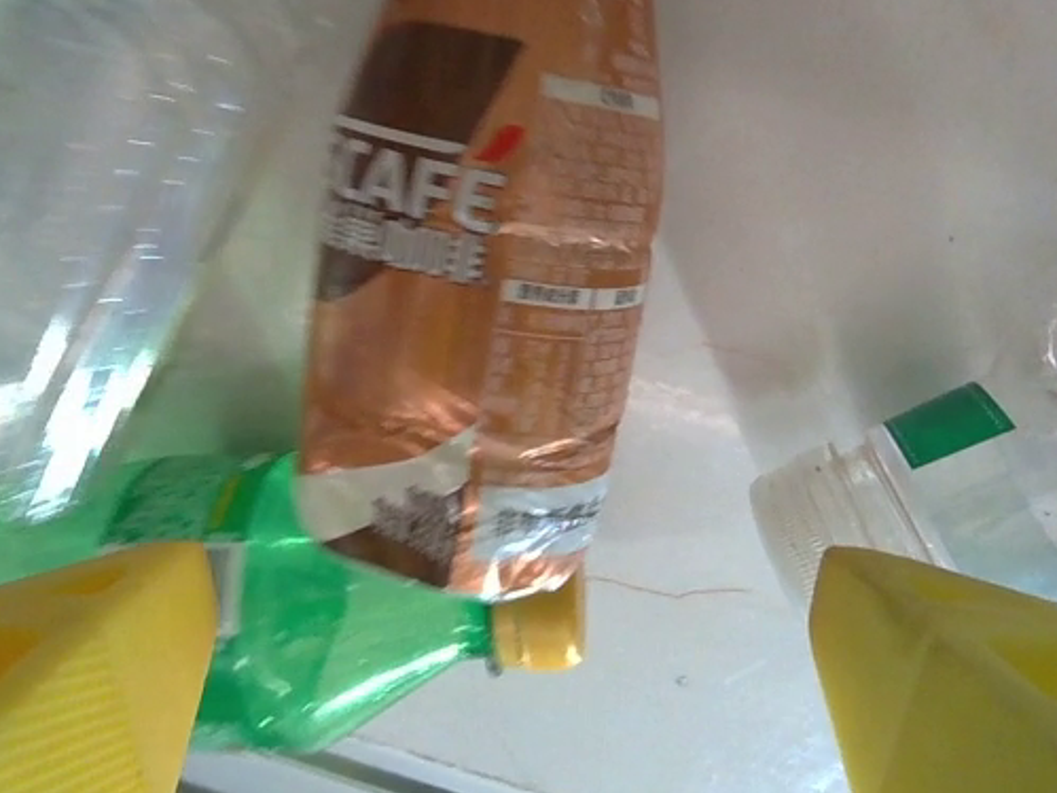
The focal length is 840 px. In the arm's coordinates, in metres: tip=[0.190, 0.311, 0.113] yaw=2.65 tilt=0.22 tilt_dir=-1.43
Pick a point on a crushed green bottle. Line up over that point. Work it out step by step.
Crushed green bottle: at (320, 630)
Where the gripper would land: (546, 433)
Gap right in the picture ≈ -0.043 m
Gap up in the picture ≈ -0.048 m
Picture right, in the arm's axes = (cos(yaw), sin(yaw)) = (cos(2.65), sin(2.65)) = (-0.882, 0.472)
Picture up, in the arm's axes = (-sin(yaw), cos(yaw)) = (-0.472, -0.882)
Move = gap right · picture right + gap up · picture up = -0.043 · (-0.882, 0.472) + (-0.048) · (-0.472, -0.882) = (0.061, 0.022) m
Goal = tip + move = (0.190, 0.311) + (0.061, 0.022) = (0.251, 0.333) m
Distance to move = √(0.061² + 0.022²) = 0.065 m
Already lined up (within 0.02 m)? 0.065 ≥ 0.02, so no
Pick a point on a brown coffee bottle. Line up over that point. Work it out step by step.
Brown coffee bottle: at (490, 268)
Where the gripper would land: (546, 433)
Gap right in the picture ≈ -0.009 m
Gap up in the picture ≈ 0.026 m
Picture right, in the arm's axes = (cos(yaw), sin(yaw)) = (cos(2.65), sin(2.65)) = (-0.882, 0.472)
Picture up, in the arm's axes = (-sin(yaw), cos(yaw)) = (-0.472, -0.882)
Move = gap right · picture right + gap up · picture up = -0.009 · (-0.882, 0.472) + 0.026 · (-0.472, -0.882) = (-0.004, -0.027) m
Goal = tip + move = (0.190, 0.311) + (-0.004, -0.027) = (0.186, 0.284) m
Distance to move = √((-0.004)² + (-0.027)²) = 0.027 m
Already lined up (within 0.02 m)? 0.027 ≥ 0.02, so no
